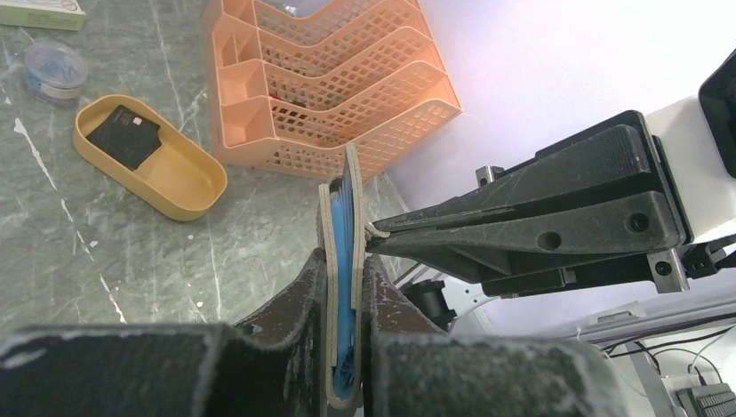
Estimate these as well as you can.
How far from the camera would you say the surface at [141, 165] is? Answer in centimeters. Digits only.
52.2
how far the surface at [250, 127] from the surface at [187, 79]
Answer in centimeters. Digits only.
13.2
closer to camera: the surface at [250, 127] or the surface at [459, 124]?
surface at [250, 127]
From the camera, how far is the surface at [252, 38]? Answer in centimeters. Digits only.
68.0
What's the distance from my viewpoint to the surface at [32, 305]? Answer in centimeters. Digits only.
38.9
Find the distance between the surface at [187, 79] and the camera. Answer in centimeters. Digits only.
64.6
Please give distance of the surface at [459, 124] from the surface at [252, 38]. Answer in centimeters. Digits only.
44.1
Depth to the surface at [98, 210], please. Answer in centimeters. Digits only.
46.8
